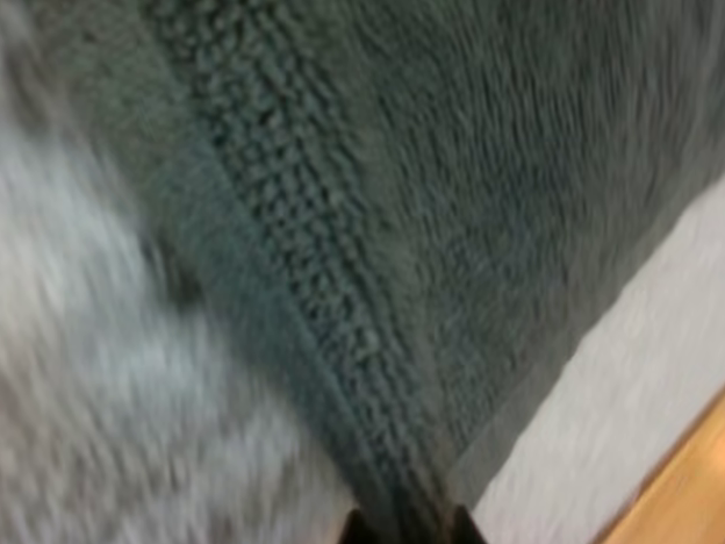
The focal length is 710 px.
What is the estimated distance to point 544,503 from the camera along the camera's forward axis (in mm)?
180

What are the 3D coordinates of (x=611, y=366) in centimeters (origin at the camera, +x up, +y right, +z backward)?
(-2.5, 6.5, -18.4)

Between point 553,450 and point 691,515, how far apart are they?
0.141m

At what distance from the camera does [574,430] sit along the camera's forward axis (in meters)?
0.181

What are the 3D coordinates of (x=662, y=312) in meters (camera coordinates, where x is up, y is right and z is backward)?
(-0.011, 0.086, -0.202)

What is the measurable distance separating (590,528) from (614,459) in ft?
0.068

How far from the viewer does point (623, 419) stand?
0.663 feet

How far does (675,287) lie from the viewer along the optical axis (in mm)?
200

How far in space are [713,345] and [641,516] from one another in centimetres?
6.3

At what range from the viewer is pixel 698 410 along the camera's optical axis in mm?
247

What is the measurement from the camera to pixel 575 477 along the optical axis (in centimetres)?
18.9

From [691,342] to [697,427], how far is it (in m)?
0.042

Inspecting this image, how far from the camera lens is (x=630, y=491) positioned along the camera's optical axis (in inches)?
8.63

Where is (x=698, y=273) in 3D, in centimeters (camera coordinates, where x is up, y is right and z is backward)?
(-0.1, 10.3, -21.6)

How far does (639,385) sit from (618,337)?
5.9cm

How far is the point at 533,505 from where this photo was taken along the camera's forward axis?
176 mm

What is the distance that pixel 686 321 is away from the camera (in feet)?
0.716
